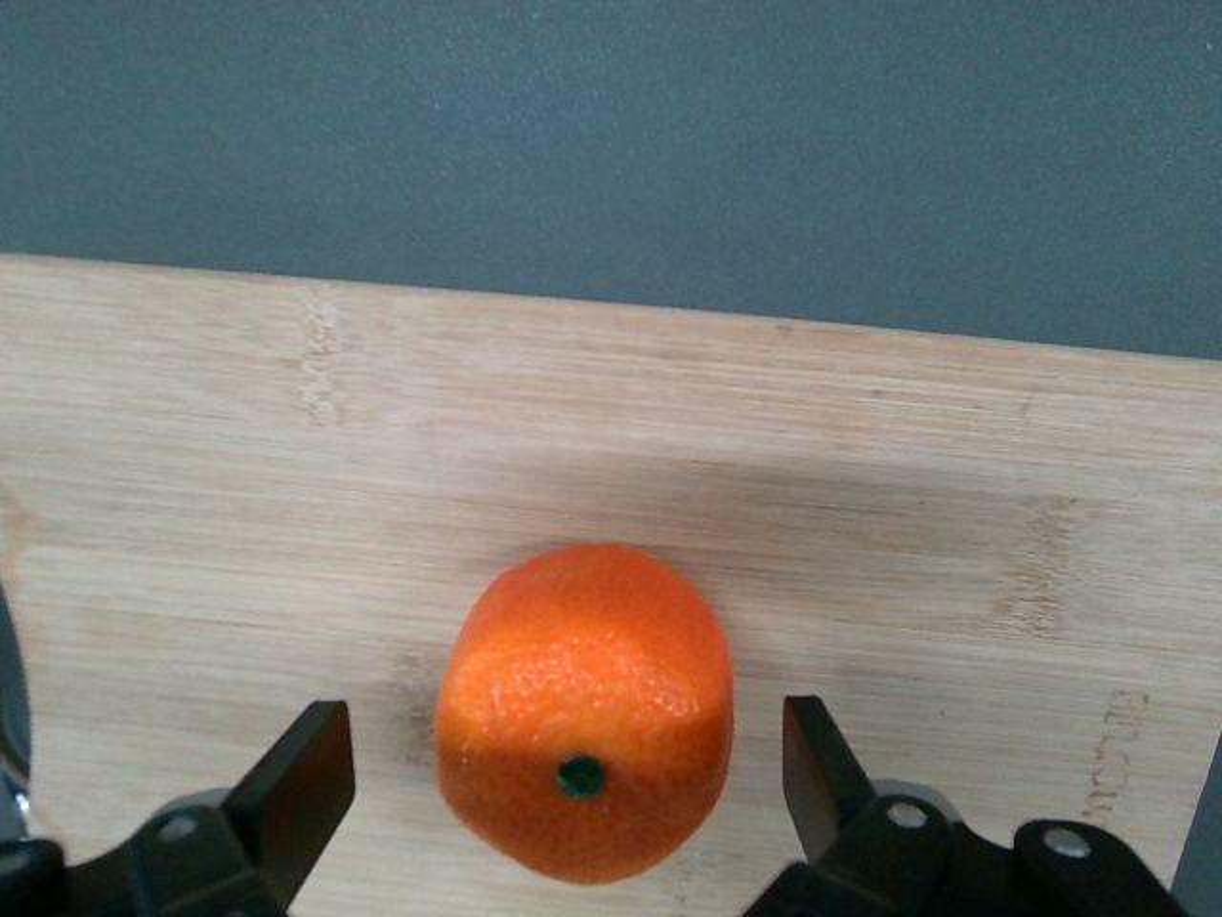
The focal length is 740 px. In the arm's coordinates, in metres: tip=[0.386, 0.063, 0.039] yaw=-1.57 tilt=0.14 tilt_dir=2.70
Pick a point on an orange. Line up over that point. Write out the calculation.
Orange: pixel (587, 713)
Where the gripper would land: (570, 746)
Error right in the picture: about 0.006 m
Error up in the picture: about 0.020 m
Picture right, in the arm's axes = (cos(yaw), sin(yaw)) = (cos(-1.57), sin(-1.57)) = (0.001, -1.000)
Picture up, in the arm's axes = (-sin(yaw), cos(yaw)) = (1.000, 0.001)
Move = error right * picture right + error up * picture up = 0.006 * (0.001, -1.000) + 0.020 * (1.000, 0.001) = (0.020, -0.006) m
Goal = tip + move = (0.386, 0.063) + (0.020, -0.006) = (0.406, 0.057) m
Distance to move = sqrt(0.020^2 + (-0.006)^2) = 0.021 m
Lined up to begin with (within 0.02 m)? 0.021 >= 0.02, so no
